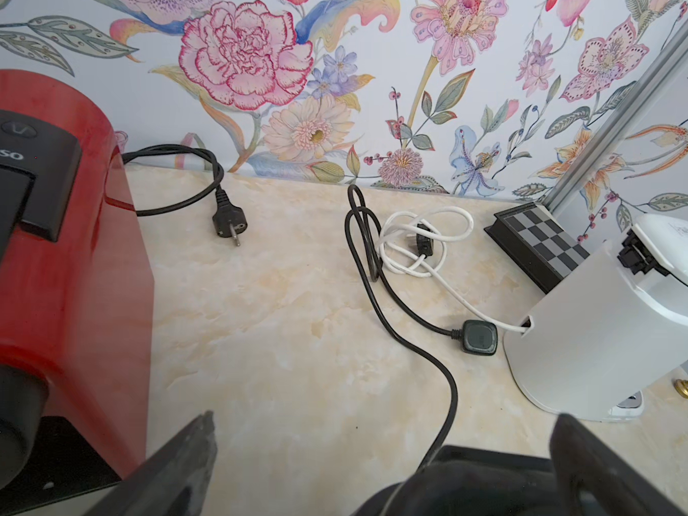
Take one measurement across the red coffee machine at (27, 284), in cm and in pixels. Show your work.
True span ≈ 26.0 cm
Edges: (27, 72), (27, 509)
Span in the image = 509 − 72 = 437 px
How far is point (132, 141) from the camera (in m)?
0.46
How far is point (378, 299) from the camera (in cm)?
45.4
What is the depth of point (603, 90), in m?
0.70
